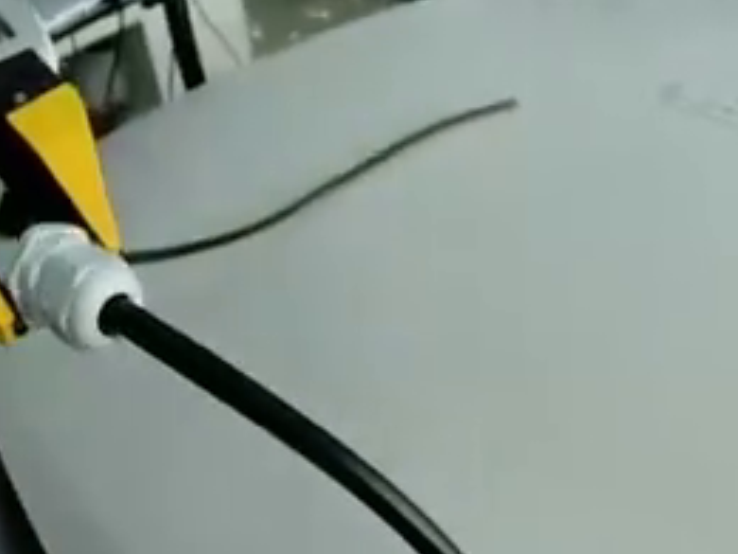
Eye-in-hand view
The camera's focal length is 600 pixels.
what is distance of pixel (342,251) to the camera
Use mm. 367
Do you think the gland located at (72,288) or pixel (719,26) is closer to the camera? gland located at (72,288)
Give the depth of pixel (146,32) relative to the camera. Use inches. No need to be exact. 69
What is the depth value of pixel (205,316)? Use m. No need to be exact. 0.34
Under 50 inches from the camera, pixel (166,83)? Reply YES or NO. NO
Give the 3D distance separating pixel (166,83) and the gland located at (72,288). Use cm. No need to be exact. 202
